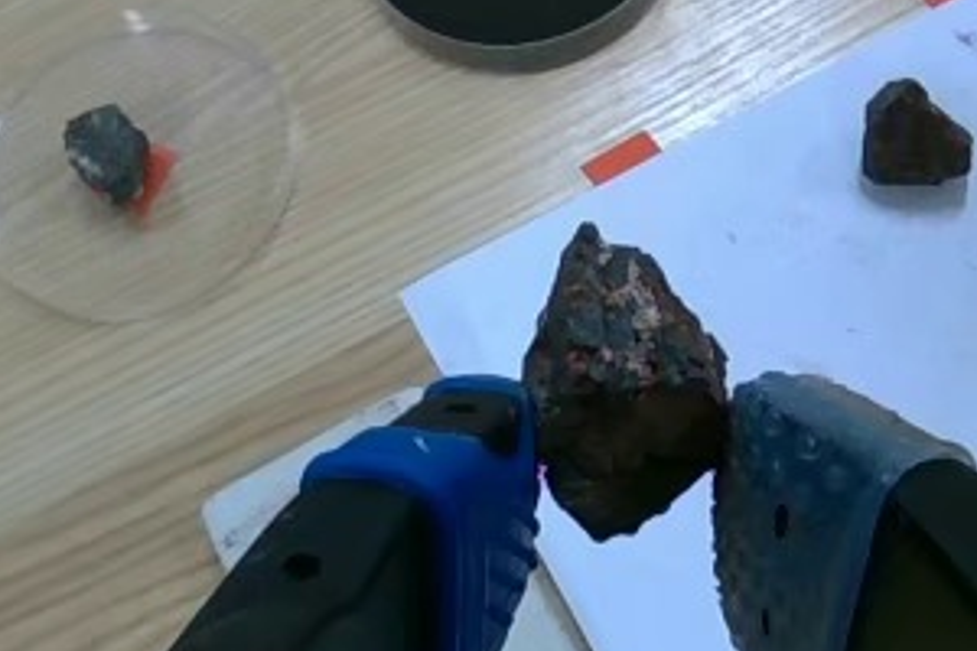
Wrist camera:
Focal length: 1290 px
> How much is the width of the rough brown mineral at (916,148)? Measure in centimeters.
about 2.3 cm
